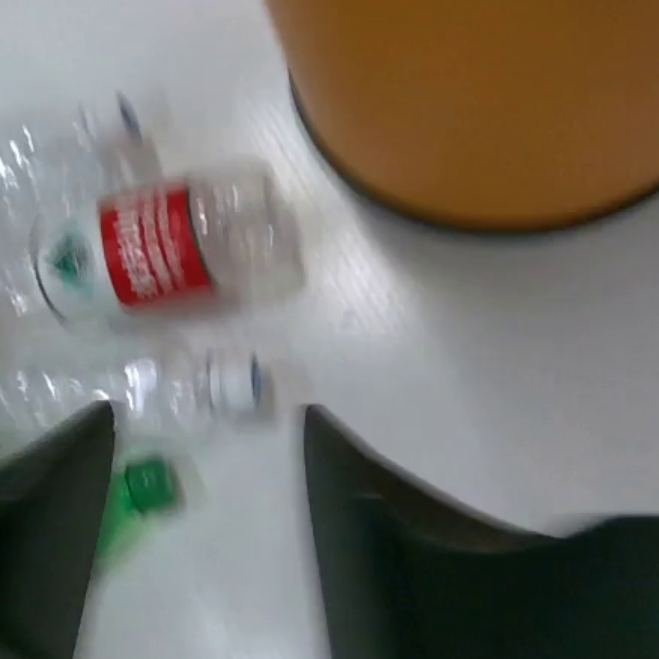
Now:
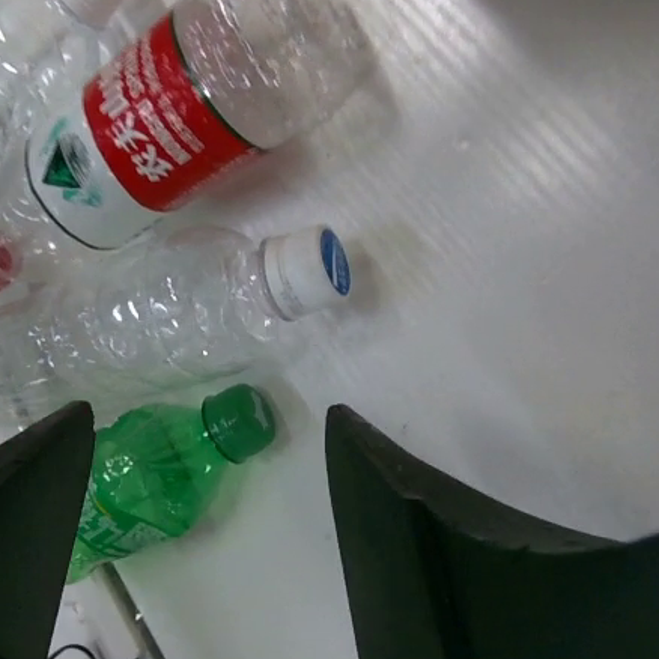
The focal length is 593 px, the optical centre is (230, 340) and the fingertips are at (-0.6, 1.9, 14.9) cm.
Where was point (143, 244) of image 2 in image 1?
[112, 334]
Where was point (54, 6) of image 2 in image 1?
[77, 134]
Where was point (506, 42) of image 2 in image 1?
[387, 264]
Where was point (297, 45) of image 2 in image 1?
[262, 230]
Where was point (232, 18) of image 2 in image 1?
[228, 203]
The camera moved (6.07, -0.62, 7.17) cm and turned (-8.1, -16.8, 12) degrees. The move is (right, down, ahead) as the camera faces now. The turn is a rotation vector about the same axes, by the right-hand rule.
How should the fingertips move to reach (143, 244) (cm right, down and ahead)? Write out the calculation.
In image 1: (112, 334)
Lens distortion: small
Corrected for the turn = (112, 334) rotated by (8.1, 16.8, -12) degrees = (279, 257)
Shift in x = 279 - 143 = 136 px
Pixels from centre = 279 - 230 = 49 px
Depth = (focal length * move right - pixels from centre * move ahead) / shift = (593 * 6.07 - 49 * 7.17) / 136 = (3599.51 - 351.33) / 136 = 3248.18 / 136 = 23.9 cm
Right of the camera = (x - centre x) * depth / focal length = (143 - 230) * 23.9 / 593 = -3.5 cm
Down from the camera = (y - centre y) * depth / focal length = (244 - 340) * 23.9 / 593 = -3.9 cm
From the fingertips = (right, down, depth) - fingertips = (-3.5, -3.9, 23.9) - (-0.6, 1.9, 14.9) = (-2.9, -5.8, 9.0) cm
Between the fingers? no
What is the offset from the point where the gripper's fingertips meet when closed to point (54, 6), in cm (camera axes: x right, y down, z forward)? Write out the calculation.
In image 1: (77, 134)
Lens distortion: small
Corrected for the turn = (77, 134) rotated by (8.1, 16.8, -12) degrees = (201, 66)
Shift in x = 201 - 54 = 147 px
Pixels from centre = 201 - 230 = -29 px
Depth = (focal length * move right - pixels from centre * move ahead) / shift = (593 * 6.07 - (-29) * 7.17) / 147 = (3599.51 - (-207.93)) / 147 = 3807.44 / 147 = 25.9 cm
Right of the camera ~ -7.8 cm
Down from the camera ~ -14.8 cm
From the fingertips = (right, down, depth) - fingertips = (-7.8, -14.8, 25.9) - (-0.6, 1.9, 14.9) = (-7.2, -16.7, 11.0) cm
Between the fingers? no
